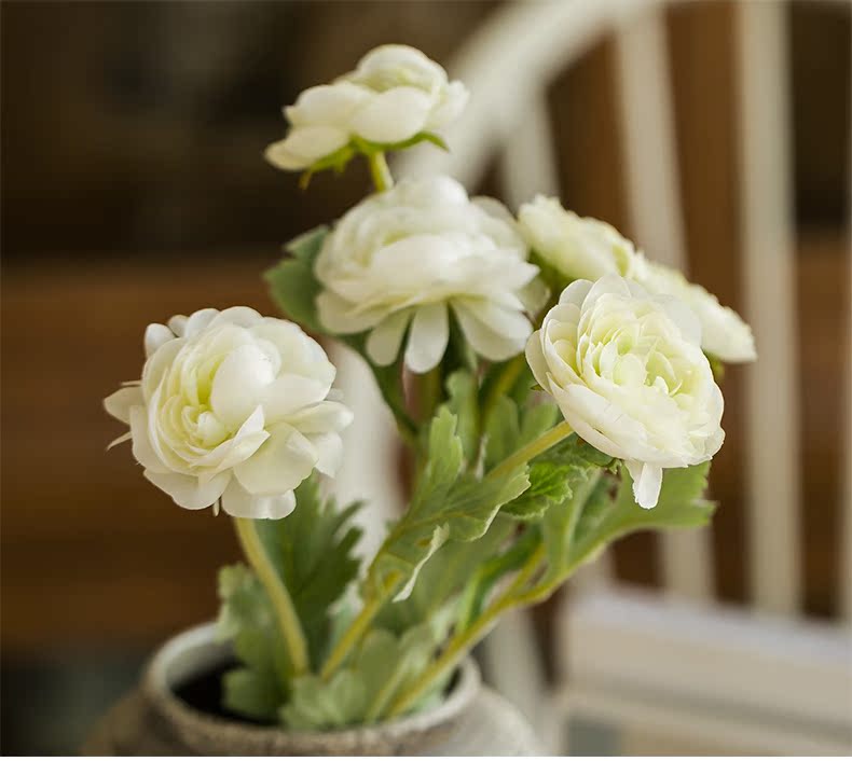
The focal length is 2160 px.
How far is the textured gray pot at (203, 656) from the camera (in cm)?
66.3
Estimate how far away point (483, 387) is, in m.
0.614
